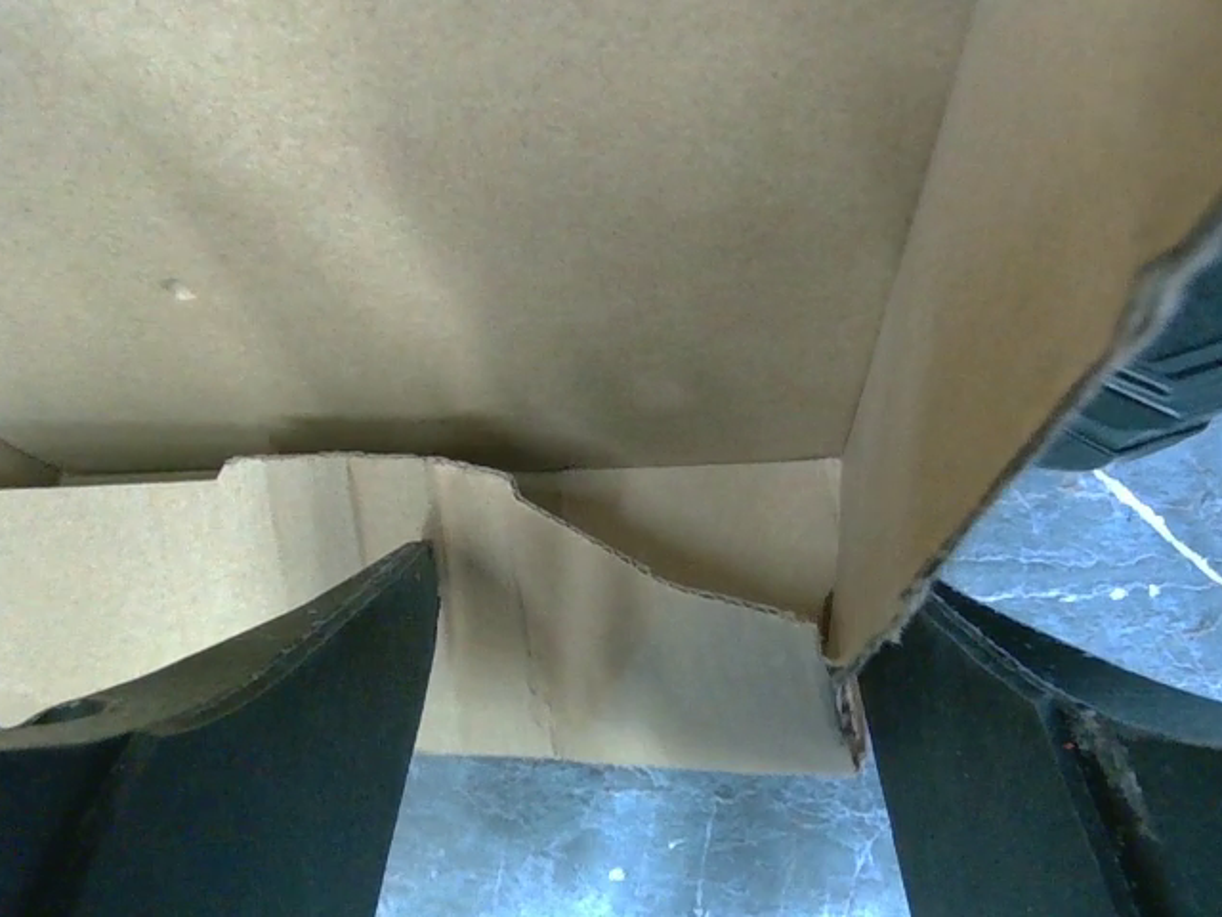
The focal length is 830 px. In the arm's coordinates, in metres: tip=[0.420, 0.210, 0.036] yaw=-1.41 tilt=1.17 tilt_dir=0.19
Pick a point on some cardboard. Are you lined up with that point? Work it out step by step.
Cardboard: pixel (737, 256)
Spot straight below the gripper: (639, 555)
Gap right in the picture ~ 0.018 m
Gap up in the picture ~ 0.030 m
Picture right, in the arm's axes = (cos(yaw), sin(yaw)) = (cos(-1.41), sin(-1.41)) = (0.160, -0.987)
Picture up, in the arm's axes = (-sin(yaw), cos(yaw)) = (0.987, 0.160)
Move = gap right * picture right + gap up * picture up = 0.018 * (0.160, -0.987) + 0.030 * (0.987, 0.160) = (0.032, -0.013) m
Target = tip + move = (0.420, 0.210) + (0.032, -0.013) = (0.452, 0.197) m
Distance to move = sqrt(0.032**2 + (-0.013)**2) = 0.035 m
Lined up (within 0.02 m)? 0.035 >= 0.02, so no
